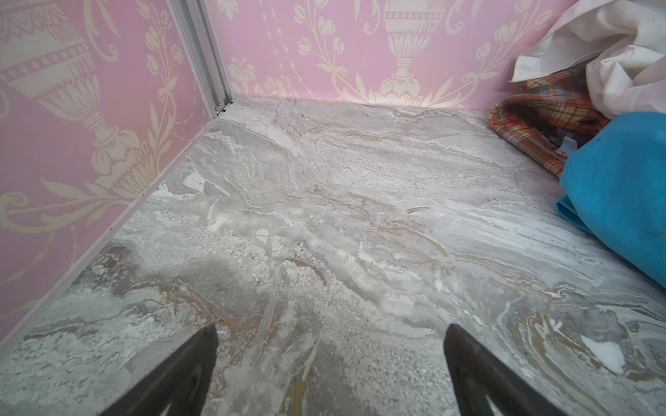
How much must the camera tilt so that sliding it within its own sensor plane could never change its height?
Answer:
About 43°.
